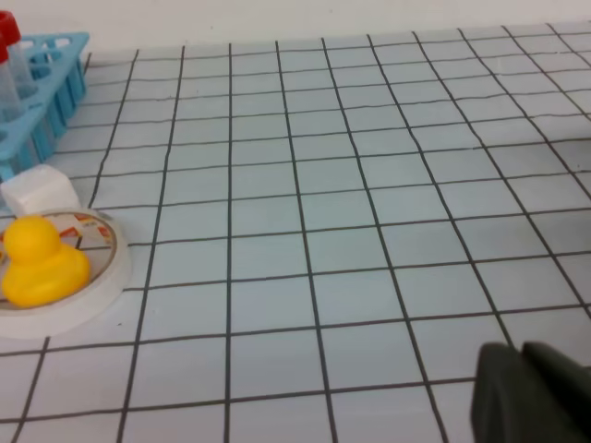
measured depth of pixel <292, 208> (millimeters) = 411
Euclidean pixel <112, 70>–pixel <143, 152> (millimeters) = 166
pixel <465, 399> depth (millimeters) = 291
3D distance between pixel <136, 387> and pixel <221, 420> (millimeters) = 50
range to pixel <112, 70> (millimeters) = 583
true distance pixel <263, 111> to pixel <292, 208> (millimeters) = 146
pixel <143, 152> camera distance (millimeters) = 466
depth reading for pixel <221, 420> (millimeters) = 281
